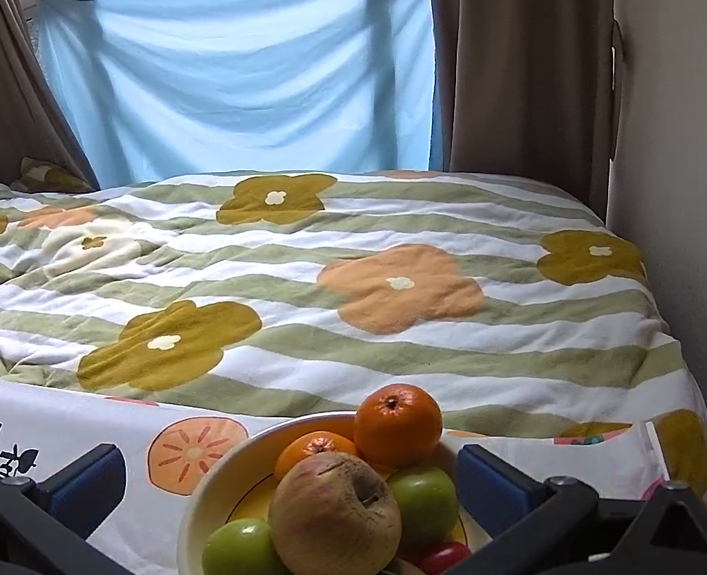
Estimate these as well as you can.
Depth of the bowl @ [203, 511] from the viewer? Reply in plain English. I'd estimate 11.8in.
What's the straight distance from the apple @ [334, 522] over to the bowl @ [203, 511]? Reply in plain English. Somewhere around 4.6in.
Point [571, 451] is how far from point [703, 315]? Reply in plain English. Around 29.7in.
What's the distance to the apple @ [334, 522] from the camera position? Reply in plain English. The apple @ [334, 522] sits about 9.0in away.
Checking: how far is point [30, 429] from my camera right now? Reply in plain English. Depth: 15.5in.
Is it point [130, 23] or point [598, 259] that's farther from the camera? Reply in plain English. Farther: point [130, 23]
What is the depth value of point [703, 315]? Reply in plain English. Roughly 34.6in from the viewpoint.
